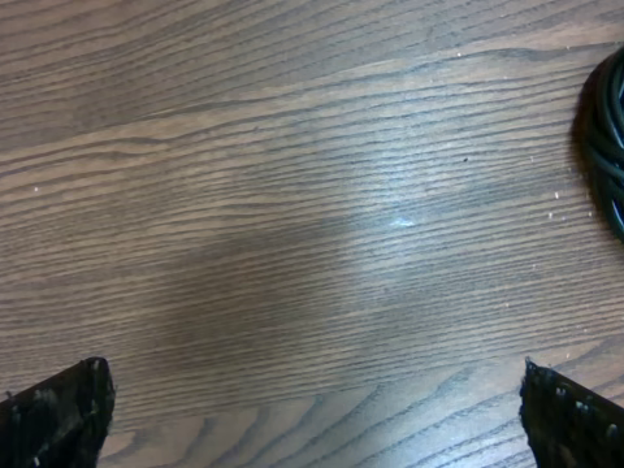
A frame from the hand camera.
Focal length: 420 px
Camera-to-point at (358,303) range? About 22.1 centimeters
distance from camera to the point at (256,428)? About 22.7 centimeters
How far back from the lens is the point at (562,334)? About 21.5 centimeters
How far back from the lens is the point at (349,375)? About 22.3 centimeters
